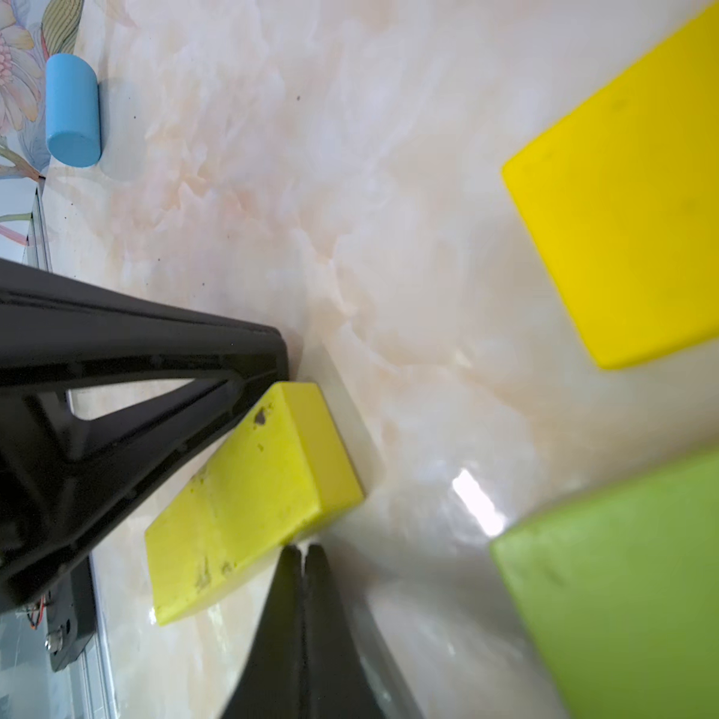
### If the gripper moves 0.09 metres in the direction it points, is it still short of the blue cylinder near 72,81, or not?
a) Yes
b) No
a)

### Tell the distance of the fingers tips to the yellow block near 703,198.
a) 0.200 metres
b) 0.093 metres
b)

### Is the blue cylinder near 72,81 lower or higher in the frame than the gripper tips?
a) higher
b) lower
a)

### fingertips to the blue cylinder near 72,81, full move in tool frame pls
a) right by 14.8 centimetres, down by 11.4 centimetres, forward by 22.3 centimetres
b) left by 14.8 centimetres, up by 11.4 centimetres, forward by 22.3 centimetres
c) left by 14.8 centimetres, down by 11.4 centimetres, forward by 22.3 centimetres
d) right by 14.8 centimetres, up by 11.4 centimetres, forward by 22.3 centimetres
b)

